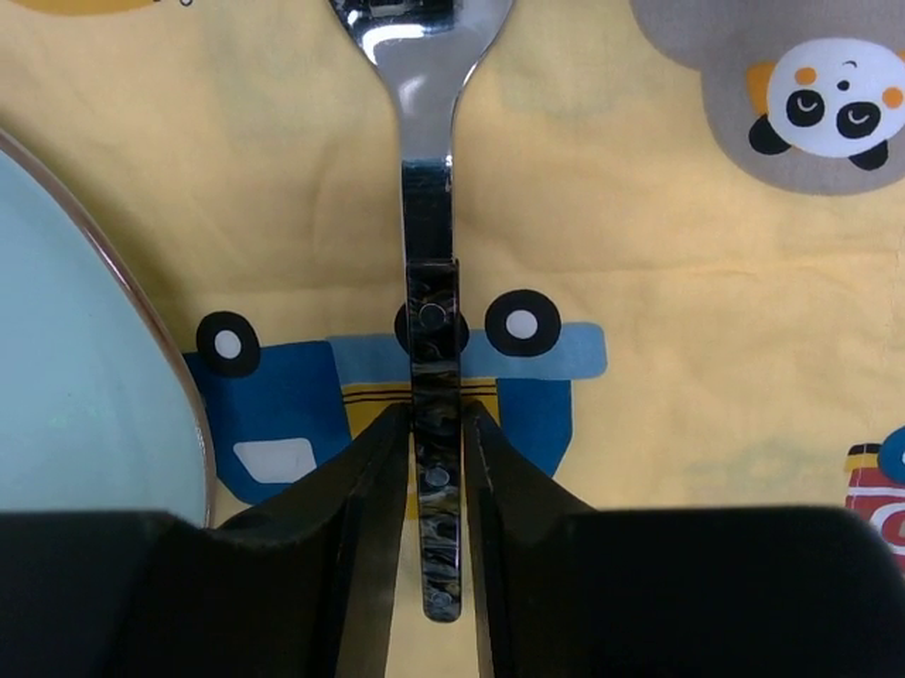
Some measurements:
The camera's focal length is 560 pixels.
1. sideways offset the plate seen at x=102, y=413 vs gripper
Use a full sentence.
The lateral offset of the plate from the gripper fingertips is 8.8 cm left.
2. Which one is the hand closer to, the patterned cutlery handle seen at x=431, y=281 or the spoon? Use a full sentence.
Given the patterned cutlery handle and the spoon, the closer one to the gripper is the patterned cutlery handle.
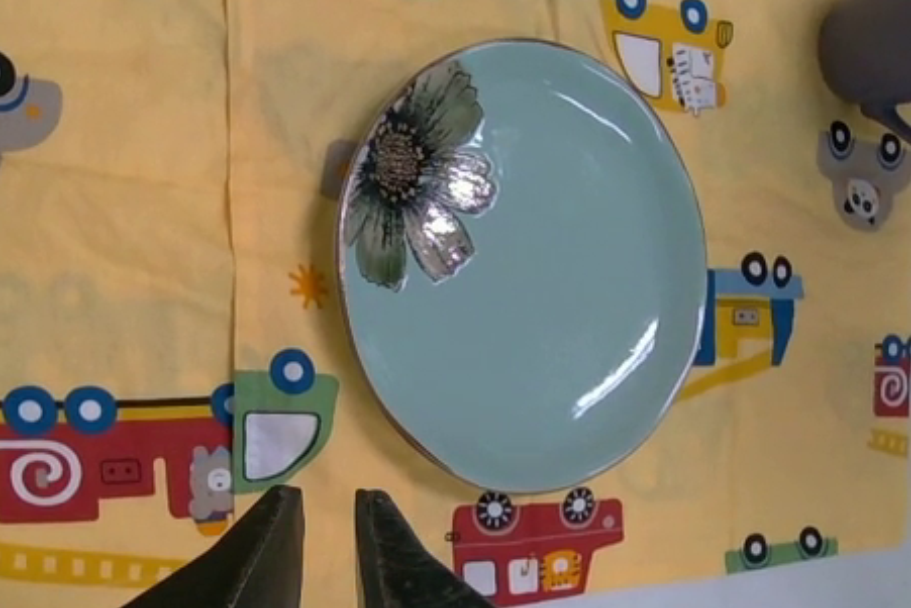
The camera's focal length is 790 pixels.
3. sideways offset the plate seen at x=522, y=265 vs gripper
Use a full sentence.
The lateral offset of the plate from the gripper fingertips is 8.3 cm right.
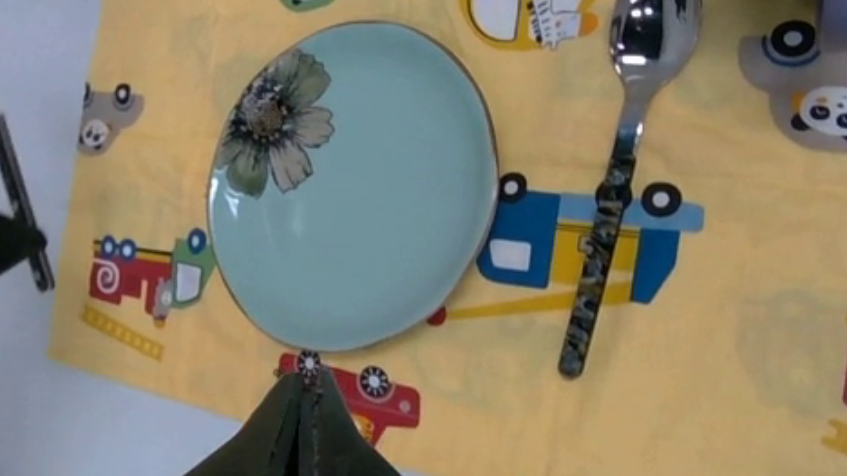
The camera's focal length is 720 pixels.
4. sideways offset the spoon seen at x=657, y=15 vs gripper
Use a full sentence.
The lateral offset of the spoon seen at x=657, y=15 from the gripper fingertips is 16.1 cm right.
